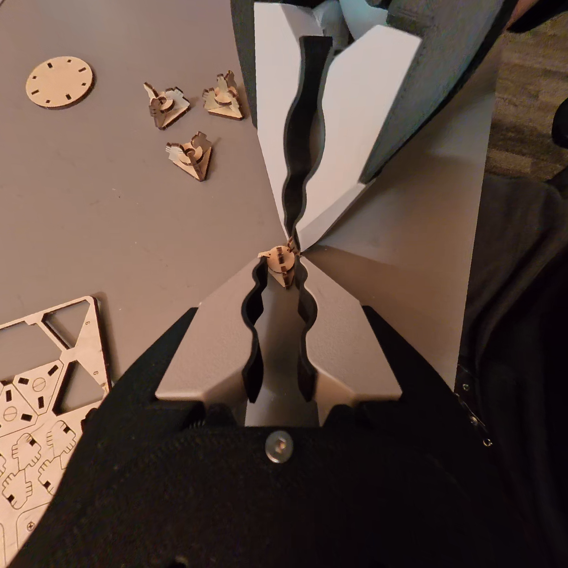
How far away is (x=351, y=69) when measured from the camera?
7.5 cm

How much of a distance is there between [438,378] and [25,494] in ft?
0.672

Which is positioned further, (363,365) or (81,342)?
(81,342)

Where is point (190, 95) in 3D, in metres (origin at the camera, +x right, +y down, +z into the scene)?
(-0.075, -0.152, 0.192)

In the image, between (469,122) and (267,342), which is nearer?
(267,342)

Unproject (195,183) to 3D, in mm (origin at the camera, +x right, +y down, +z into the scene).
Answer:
(-64, -73, 173)

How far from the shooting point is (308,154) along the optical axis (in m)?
0.118

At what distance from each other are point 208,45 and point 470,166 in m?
0.234

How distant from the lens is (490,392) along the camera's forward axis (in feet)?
0.645

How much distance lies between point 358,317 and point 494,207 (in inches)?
10.27

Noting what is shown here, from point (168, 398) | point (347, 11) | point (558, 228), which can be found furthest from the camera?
point (558, 228)

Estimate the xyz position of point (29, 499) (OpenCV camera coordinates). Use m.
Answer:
(-0.132, 0.112, 0.124)

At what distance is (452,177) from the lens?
170 millimetres

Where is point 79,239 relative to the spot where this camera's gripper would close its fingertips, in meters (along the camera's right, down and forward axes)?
(-0.141, -0.016, 0.011)

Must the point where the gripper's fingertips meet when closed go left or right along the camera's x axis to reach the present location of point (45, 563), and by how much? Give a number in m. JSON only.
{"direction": "left", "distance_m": 0.037}

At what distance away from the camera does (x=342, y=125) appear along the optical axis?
0.086 metres

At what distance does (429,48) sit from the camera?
62mm

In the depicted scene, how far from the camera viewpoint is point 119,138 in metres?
0.183

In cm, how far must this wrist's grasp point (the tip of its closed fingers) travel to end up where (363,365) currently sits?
9.3

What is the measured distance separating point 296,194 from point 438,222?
0.104 meters

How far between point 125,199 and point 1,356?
4.85 inches

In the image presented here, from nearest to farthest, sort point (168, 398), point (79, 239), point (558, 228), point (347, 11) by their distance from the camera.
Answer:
point (168, 398) → point (347, 11) → point (79, 239) → point (558, 228)

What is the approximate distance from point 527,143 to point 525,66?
0.440 metres

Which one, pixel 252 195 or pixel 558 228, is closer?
pixel 252 195

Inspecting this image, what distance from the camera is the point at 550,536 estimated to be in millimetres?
155

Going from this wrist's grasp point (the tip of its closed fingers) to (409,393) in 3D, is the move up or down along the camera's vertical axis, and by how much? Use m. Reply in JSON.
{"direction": "down", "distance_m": 0.044}

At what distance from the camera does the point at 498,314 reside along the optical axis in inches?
8.50
